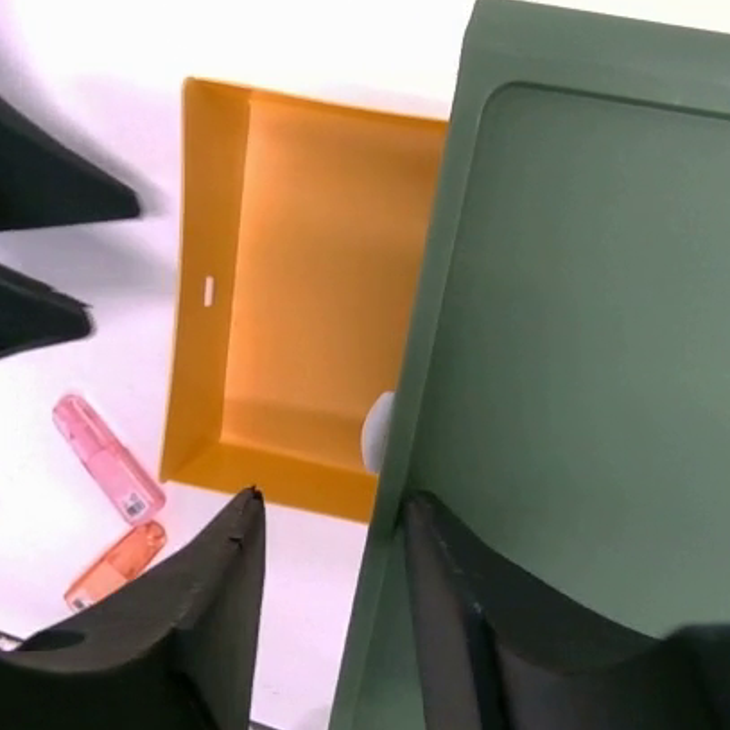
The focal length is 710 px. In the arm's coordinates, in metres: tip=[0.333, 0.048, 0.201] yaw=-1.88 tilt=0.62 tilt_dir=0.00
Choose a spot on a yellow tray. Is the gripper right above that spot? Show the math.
Yellow tray: pixel (307, 194)
Where the gripper would land: (360, 461)
Offset right in the image ~ -0.063 m
Offset up in the image ~ 0.066 m
Image right, in the arm's axes = (cos(yaw), sin(yaw)) = (cos(-1.88), sin(-1.88)) = (-0.304, -0.953)
Image up, in the arm's axes = (-sin(yaw), cos(yaw)) = (0.953, -0.304)
Move = offset right * image right + offset up * image up = -0.063 * (-0.304, -0.953) + 0.066 * (0.953, -0.304) = (0.082, 0.040) m
Goal = tip + move = (0.333, 0.048) + (0.082, 0.040) = (0.415, 0.088) m
Length of the move = sqrt(0.082**2 + 0.040**2) = 0.091 m
Lined up (within 0.02 m)? 0.091 >= 0.02, so no
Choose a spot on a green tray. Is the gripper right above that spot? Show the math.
Green tray: pixel (653, 391)
Where the gripper would land: (360, 461)
Offset right in the image ~ 0.061 m
Offset up in the image ~ 0.026 m
Image right, in the arm's axes = (cos(yaw), sin(yaw)) = (cos(-1.88), sin(-1.88)) = (-0.304, -0.953)
Image up, in the arm's axes = (-sin(yaw), cos(yaw)) = (0.953, -0.304)
Move = offset right * image right + offset up * image up = 0.061 * (-0.304, -0.953) + 0.026 * (0.953, -0.304) = (0.006, -0.066) m
Goal = tip + move = (0.333, 0.048) + (0.006, -0.066) = (0.339, -0.018) m
Length of the move = sqrt(0.006**2 + (-0.066)**2) = 0.066 m
Lined up (within 0.02 m)? 0.066 >= 0.02, so no
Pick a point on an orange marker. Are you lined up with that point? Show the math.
Orange marker: pixel (140, 546)
Where the gripper would land: (360, 461)
Offset right in the image ~ -0.171 m
Offset up in the image ~ -0.135 m
Image right, in the arm's axes = (cos(yaw), sin(yaw)) = (cos(-1.88), sin(-1.88)) = (-0.304, -0.953)
Image up, in the arm's axes = (-sin(yaw), cos(yaw)) = (0.953, -0.304)
Move = offset right * image right + offset up * image up = -0.171 * (-0.304, -0.953) + (-0.135) * (0.953, -0.304) = (-0.077, 0.204) m
Goal = tip + move = (0.333, 0.048) + (-0.077, 0.204) = (0.256, 0.252) m
Length of the move = sqrt((-0.077)**2 + 0.204**2) = 0.218 m
Lined up (within 0.02 m)? 0.218 >= 0.02, so no
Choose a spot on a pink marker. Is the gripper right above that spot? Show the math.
Pink marker: pixel (131, 490)
Where the gripper would land: (360, 461)
Offset right in the image ~ -0.171 m
Offset up in the image ~ -0.098 m
Image right, in the arm's axes = (cos(yaw), sin(yaw)) = (cos(-1.88), sin(-1.88)) = (-0.304, -0.953)
Image up, in the arm's axes = (-sin(yaw), cos(yaw)) = (0.953, -0.304)
Move = offset right * image right + offset up * image up = -0.171 * (-0.304, -0.953) + (-0.098) * (0.953, -0.304) = (-0.041, 0.193) m
Goal = tip + move = (0.333, 0.048) + (-0.041, 0.193) = (0.292, 0.241) m
Length of the move = sqrt((-0.041)**2 + 0.193**2) = 0.197 m
Lined up (within 0.02 m)? 0.197 >= 0.02, so no
